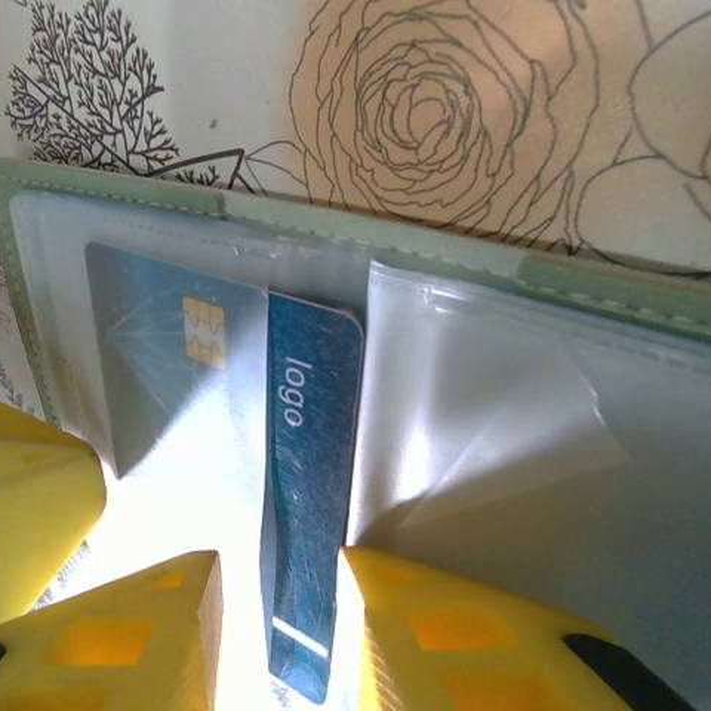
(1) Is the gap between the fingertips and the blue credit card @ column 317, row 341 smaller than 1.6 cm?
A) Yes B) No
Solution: B
